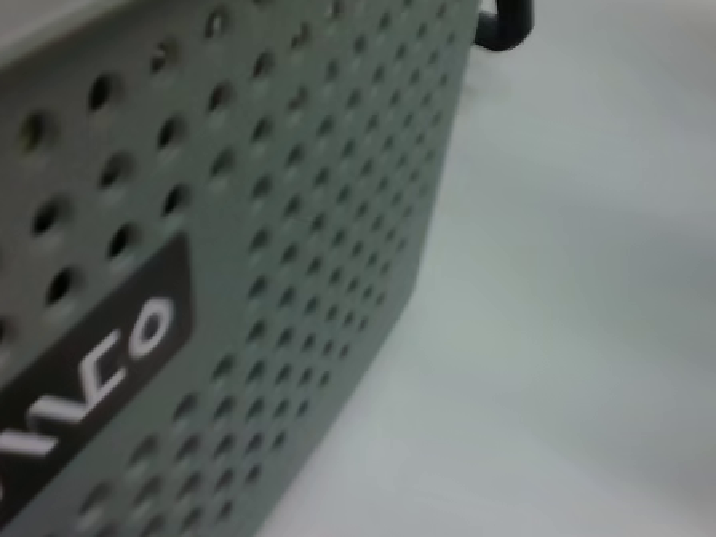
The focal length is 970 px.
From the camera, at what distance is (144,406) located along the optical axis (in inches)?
5.63

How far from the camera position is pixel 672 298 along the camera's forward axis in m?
0.31

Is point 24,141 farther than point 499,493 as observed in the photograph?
No

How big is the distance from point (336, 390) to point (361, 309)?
0.02 metres

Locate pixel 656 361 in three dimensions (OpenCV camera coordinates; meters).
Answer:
(0.089, 0.028, 0.287)

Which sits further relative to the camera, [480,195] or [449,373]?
[480,195]

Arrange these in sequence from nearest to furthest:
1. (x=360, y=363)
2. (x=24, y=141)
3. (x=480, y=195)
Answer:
(x=24, y=141) → (x=360, y=363) → (x=480, y=195)

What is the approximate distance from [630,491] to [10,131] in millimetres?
200

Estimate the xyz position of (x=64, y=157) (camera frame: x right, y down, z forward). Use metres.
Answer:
(-0.031, -0.012, 0.106)

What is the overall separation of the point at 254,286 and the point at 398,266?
89mm

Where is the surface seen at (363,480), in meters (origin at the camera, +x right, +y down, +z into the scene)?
(0.001, 0.054, 0.247)

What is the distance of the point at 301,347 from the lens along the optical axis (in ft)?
0.64

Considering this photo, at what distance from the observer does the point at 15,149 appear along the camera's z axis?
0.10 m

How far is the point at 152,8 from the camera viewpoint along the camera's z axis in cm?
10.9

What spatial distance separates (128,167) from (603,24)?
375 mm

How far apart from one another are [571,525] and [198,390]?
124 mm

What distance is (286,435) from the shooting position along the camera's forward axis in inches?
8.21

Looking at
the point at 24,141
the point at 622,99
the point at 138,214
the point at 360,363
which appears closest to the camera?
the point at 24,141

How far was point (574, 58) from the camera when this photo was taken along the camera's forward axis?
42.3 centimetres

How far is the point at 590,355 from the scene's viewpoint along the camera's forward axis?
0.29 metres

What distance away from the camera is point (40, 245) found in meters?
0.11

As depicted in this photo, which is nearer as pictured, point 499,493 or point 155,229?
point 155,229
